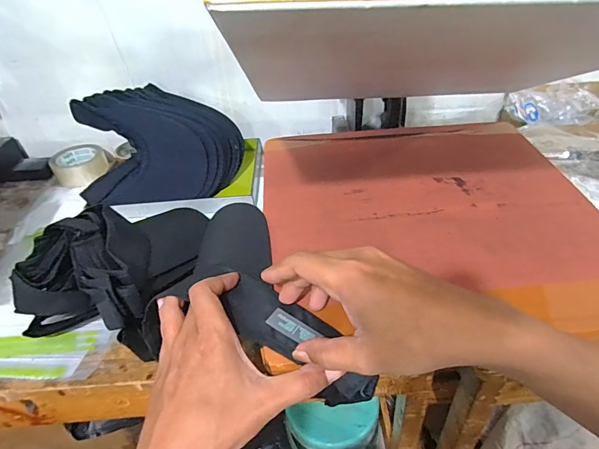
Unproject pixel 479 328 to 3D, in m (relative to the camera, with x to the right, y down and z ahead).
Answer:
(0.113, 0.065, 0.237)

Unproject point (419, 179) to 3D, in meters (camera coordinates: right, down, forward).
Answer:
(0.154, -0.058, 0.492)

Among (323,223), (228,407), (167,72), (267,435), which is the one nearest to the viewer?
(228,407)

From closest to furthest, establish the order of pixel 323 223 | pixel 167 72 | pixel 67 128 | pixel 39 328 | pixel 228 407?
pixel 228 407
pixel 323 223
pixel 39 328
pixel 167 72
pixel 67 128

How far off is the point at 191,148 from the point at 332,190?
328 millimetres

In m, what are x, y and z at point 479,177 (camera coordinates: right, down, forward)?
(0.231, -0.060, 0.487)

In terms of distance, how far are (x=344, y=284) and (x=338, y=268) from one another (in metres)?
0.012

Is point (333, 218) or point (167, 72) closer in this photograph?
point (333, 218)

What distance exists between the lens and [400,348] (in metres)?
0.248

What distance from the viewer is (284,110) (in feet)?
2.706

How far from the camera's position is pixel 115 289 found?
43.0 centimetres

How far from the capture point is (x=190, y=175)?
0.717 meters

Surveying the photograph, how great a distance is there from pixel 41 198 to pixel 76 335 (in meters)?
0.385

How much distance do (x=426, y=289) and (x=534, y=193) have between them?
0.947 ft

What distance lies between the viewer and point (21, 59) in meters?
0.760

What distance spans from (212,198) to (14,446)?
936mm

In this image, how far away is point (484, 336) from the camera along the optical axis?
0.771ft

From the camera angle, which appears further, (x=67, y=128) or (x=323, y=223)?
(x=67, y=128)

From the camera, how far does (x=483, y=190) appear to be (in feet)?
1.530

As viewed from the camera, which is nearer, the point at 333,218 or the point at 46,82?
the point at 333,218

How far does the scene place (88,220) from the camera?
0.485 metres

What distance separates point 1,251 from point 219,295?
21.13 inches

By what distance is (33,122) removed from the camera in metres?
0.840
